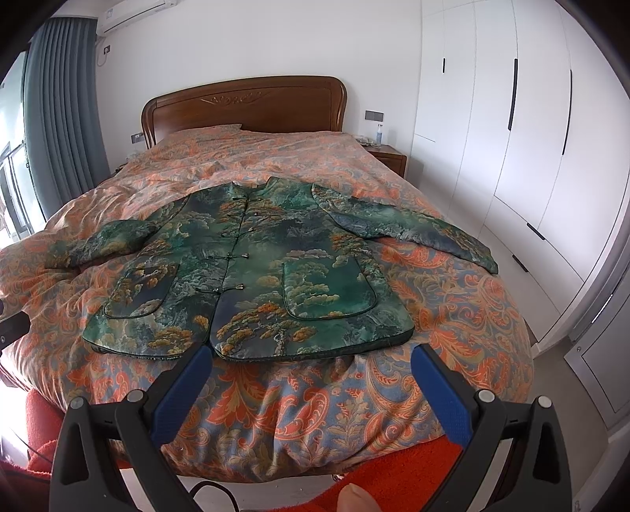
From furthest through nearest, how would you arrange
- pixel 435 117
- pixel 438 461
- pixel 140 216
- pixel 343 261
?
pixel 435 117, pixel 140 216, pixel 343 261, pixel 438 461

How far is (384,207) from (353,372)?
0.461 m

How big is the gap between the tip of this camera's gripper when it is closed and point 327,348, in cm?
17.2

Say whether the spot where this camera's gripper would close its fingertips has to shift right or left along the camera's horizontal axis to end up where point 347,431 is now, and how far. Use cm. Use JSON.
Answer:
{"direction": "right", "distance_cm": 4.2}

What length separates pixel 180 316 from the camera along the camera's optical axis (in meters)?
0.318

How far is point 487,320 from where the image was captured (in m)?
0.335

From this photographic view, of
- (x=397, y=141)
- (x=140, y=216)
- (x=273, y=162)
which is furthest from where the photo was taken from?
(x=397, y=141)

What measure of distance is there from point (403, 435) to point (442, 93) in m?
2.319

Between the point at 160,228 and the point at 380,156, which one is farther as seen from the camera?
the point at 380,156

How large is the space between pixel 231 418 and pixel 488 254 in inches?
24.31

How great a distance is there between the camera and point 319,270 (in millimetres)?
409

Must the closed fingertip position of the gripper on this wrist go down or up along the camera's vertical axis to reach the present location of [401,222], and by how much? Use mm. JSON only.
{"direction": "up", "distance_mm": 151}

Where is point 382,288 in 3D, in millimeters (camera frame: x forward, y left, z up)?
(378, -116, -26)

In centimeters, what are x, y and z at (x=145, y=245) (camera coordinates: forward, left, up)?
(50.6, 41.3, 6.6)

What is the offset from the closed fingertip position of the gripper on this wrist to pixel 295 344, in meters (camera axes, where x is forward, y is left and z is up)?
(0.167, 0.019, -0.054)

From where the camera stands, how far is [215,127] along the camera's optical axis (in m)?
1.638

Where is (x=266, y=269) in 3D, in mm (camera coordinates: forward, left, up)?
(415, 75, 5)

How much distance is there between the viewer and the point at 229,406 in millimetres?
259

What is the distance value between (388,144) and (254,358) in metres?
2.497

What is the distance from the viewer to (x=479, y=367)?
0.255 m

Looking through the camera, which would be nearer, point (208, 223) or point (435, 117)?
point (208, 223)

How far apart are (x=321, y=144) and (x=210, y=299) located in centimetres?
130.9

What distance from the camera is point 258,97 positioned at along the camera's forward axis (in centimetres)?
170.8

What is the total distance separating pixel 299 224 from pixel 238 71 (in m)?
2.069

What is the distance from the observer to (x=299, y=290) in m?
0.369

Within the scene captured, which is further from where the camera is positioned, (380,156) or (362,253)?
(380,156)

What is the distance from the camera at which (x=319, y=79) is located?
1675mm
